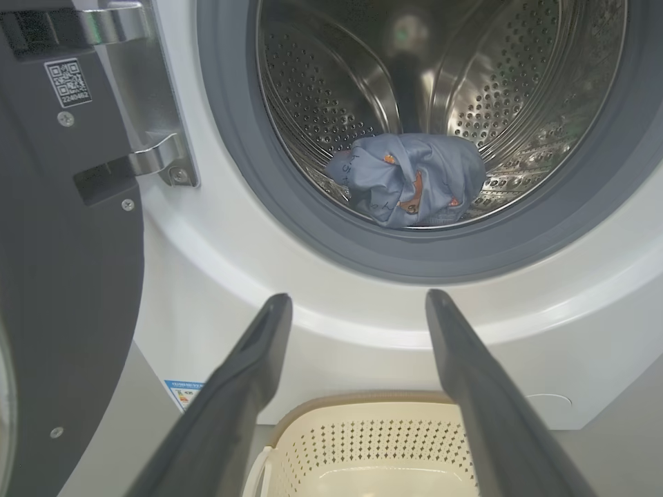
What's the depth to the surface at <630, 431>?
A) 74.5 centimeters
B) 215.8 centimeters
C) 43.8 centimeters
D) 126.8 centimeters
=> C
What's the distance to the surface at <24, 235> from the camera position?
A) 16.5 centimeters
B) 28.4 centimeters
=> A
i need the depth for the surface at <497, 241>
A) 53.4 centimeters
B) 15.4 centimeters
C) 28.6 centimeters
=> C
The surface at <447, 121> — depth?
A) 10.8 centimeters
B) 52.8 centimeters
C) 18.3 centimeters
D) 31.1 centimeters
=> B
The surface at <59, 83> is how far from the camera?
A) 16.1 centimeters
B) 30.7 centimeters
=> A
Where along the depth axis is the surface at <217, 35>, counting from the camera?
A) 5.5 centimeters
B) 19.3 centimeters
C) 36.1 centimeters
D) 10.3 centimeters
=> B
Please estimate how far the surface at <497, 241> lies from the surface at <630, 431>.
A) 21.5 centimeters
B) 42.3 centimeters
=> B
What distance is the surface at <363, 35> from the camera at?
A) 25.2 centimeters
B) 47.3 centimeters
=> B
